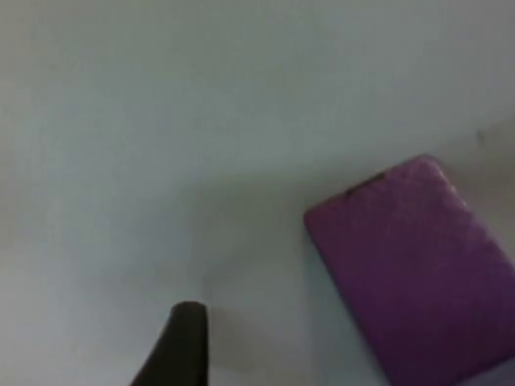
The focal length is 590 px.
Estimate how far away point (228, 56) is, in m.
0.12
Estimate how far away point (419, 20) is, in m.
0.12
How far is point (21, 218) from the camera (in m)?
0.12
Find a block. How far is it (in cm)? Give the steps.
Position in the image: (415, 269)
Endpoints: (357, 327), (502, 250)
Apparent size = √((502 − 357)² + (327 − 250)²) = 164 px
True size ≈ 3.0 cm
Distance = focal length × true size / apparent size = 590 × 3.0 / 164 = 10.8 cm
